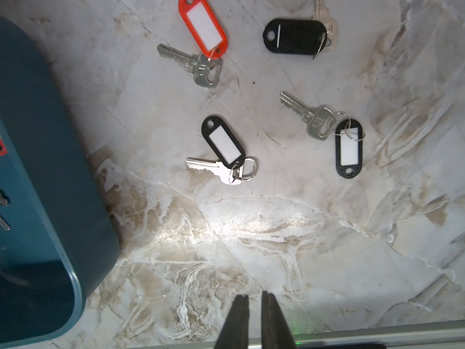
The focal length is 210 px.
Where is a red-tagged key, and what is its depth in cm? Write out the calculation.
Location: (196, 13)
Opposite edges: (191, 33), (216, 18)
Size in the image = sqrt((216 - 191)**2 + (33 - 18)**2) = 29 px
Real size ~ 2.2 cm
Depth = focal length * real size / size in the image = 210 * 2.2 / 29 = 15.9 cm
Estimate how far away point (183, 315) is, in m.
0.239
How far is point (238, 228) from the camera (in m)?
0.210
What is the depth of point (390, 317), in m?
0.233
